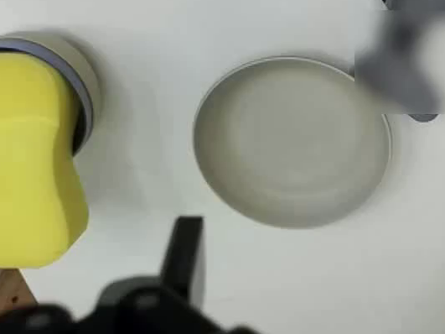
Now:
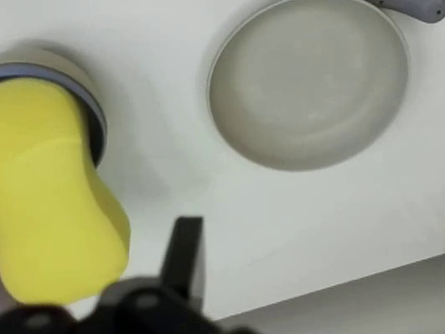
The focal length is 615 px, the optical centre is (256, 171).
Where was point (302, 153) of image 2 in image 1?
[274, 208]
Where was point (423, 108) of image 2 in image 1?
[405, 204]
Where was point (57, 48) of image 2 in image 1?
[77, 42]
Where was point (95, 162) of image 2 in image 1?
[73, 151]
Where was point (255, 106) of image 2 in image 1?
[241, 150]
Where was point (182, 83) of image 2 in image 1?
[181, 108]
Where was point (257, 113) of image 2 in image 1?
[242, 157]
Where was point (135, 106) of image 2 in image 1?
[134, 116]
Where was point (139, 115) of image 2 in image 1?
[136, 125]
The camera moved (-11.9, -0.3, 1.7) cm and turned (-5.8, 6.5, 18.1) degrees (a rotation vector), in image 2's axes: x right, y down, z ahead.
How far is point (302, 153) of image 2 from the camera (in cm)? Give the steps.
Match in image 1: (274, 208)
Lens distortion: small
With the camera's turn undone = (274, 208) rotated by (5.8, -6.5, -18.1) degrees = (206, 150)
Shift in x = 206 - 302 = -96 px
Pixels from centre = 206 - 256 = -50 px
Depth = (focal length * move right - pixels from centre * move ahead) / shift = (615 * (-11.9) - (-50) * 1.7) / (-96) = (-7318.5 - (-85)) / (-96) = -7233.5 / (-96) = 75.3 cm
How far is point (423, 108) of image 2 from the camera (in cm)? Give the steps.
Match in image 1: (405, 204)
Lens distortion: small
With the camera's turn undone = (405, 204) rotated by (5.8, -6.5, -18.1) degrees = (327, 106)
Shift in x = 327 - 423 = -96 px
Pixels from centre = 327 - 256 = 71 px
Depth = (focal length * move right - pixels from centre * move ahead) / shift = (615 * (-11.9) - 71 * 1.7) / (-96) = (-7318.5 - 120.7) / (-96) = -7439.2 / (-96) = 77.5 cm
